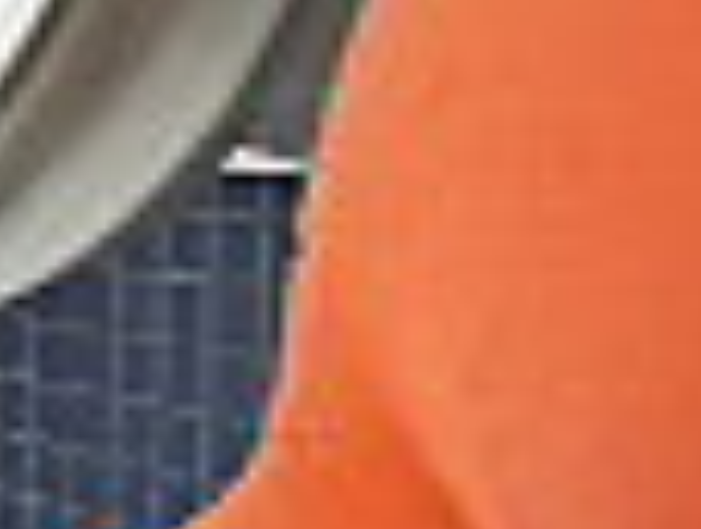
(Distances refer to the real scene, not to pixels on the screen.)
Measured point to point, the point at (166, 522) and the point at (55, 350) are nineteen centimetres apart.
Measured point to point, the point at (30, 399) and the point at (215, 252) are twenty-seven centimetres apart.
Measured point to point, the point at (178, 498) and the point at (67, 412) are fifteen centimetres apart.
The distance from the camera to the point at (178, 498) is eighty-nine centimetres.
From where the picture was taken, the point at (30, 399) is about one hundred centimetres away.
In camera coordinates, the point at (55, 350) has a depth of ninety-eight centimetres.
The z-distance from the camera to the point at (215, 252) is eighty-five centimetres.
